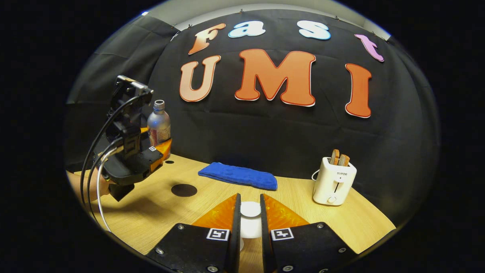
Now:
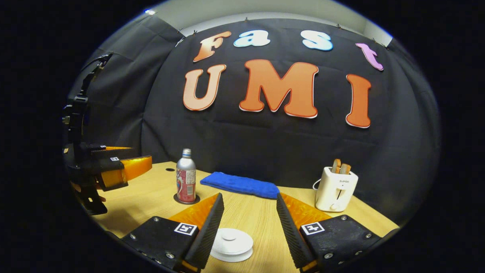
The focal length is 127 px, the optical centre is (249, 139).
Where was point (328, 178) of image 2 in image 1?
[326, 170]
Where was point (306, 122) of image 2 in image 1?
[303, 110]
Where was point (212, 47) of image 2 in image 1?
[207, 39]
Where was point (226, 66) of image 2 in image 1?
[220, 57]
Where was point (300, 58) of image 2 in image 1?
[296, 47]
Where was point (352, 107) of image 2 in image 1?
[352, 96]
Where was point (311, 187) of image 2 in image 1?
[310, 177]
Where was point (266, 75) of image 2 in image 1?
[261, 64]
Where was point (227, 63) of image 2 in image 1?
[222, 54]
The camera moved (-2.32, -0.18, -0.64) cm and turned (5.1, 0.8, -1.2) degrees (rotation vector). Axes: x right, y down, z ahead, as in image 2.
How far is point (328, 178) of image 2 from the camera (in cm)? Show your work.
In image 1: (326, 170)
Lens distortion: too large to triangulate
Estimated depth ≈ 36.1 cm
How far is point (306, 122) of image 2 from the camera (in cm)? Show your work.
In image 1: (303, 110)
Lens distortion: too large to triangulate
Estimated depth ≈ 52.4 cm
